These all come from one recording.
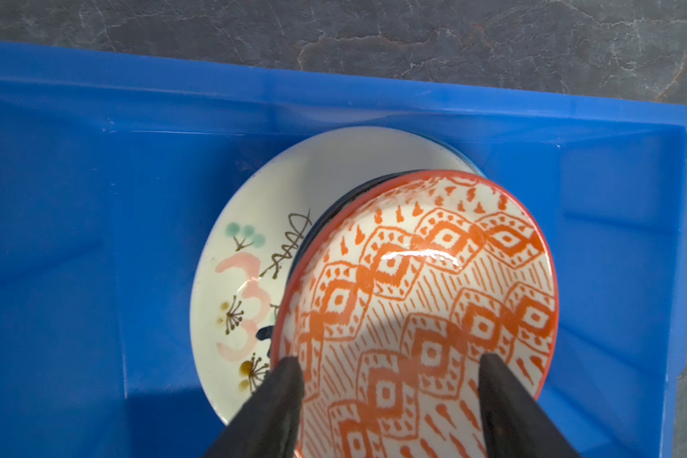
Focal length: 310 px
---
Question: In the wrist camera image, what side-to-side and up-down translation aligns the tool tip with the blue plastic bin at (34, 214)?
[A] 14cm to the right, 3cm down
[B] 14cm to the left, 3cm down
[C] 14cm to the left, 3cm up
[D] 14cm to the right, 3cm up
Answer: C

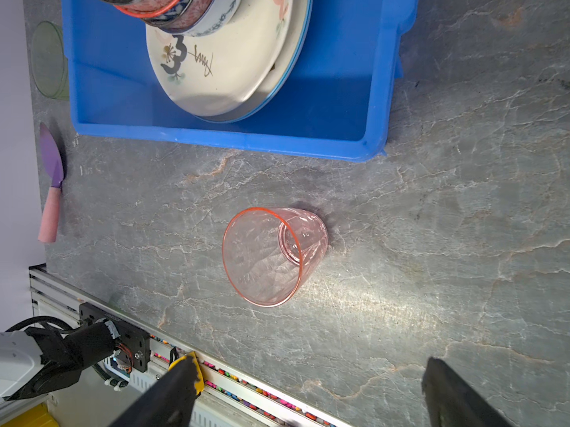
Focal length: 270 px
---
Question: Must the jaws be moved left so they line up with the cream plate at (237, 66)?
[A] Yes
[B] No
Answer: A

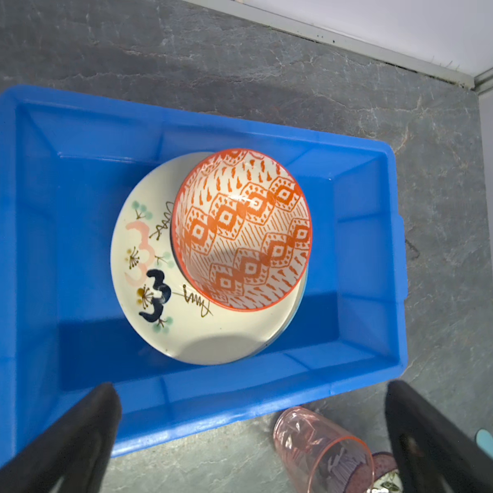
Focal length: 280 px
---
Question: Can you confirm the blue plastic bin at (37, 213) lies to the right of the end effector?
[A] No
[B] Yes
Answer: A

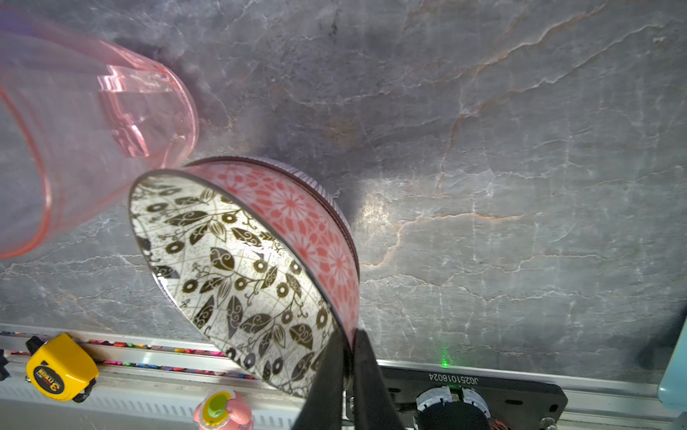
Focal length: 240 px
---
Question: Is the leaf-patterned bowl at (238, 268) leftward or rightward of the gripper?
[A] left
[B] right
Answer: A

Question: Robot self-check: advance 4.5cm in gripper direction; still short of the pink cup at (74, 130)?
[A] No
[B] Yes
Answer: A

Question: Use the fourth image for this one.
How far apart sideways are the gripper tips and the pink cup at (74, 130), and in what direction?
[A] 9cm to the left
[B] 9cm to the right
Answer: A

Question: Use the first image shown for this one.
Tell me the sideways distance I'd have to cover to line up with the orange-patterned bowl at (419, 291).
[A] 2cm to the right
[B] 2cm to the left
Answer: A

